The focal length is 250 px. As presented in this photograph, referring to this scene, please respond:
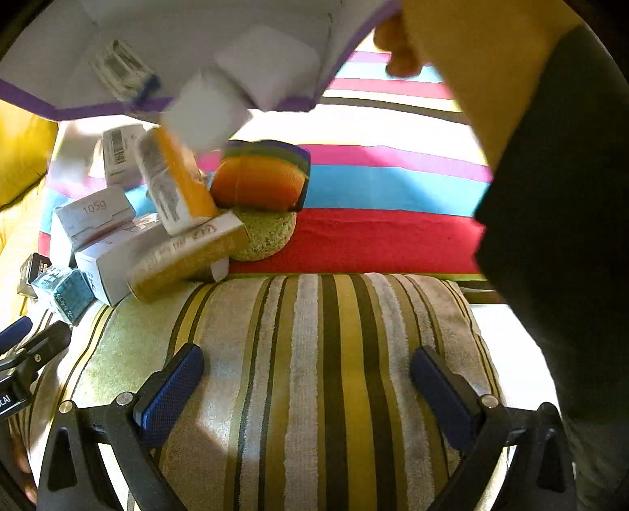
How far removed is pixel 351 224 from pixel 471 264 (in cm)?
11.6

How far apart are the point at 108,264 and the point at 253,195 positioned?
108 mm

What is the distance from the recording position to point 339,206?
222mm

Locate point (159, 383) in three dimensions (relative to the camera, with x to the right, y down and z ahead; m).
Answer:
(-0.054, 0.043, 0.066)

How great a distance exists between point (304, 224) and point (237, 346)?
13.0 centimetres

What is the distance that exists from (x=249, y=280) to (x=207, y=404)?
0.269 ft

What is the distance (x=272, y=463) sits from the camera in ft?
0.214

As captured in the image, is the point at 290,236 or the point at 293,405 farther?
the point at 290,236

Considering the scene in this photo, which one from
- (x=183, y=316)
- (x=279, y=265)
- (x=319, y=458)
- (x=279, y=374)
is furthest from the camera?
(x=279, y=265)

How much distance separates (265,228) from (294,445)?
146mm

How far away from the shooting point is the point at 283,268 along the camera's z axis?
7.34 inches

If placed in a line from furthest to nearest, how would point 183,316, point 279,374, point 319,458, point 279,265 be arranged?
1. point 279,265
2. point 183,316
3. point 279,374
4. point 319,458

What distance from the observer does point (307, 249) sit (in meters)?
0.197

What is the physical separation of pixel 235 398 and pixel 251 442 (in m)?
0.020

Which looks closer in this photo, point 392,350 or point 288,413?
point 288,413

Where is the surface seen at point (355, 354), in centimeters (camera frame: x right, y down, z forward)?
(1.8, 4.3, 10.3)

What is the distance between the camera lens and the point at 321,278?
153 mm

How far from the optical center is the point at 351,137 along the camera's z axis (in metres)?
0.287

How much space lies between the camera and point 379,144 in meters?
0.280

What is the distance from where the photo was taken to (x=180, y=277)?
0.436 feet

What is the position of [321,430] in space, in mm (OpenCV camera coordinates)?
(3, 65, 76)

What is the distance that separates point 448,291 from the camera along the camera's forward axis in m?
0.152
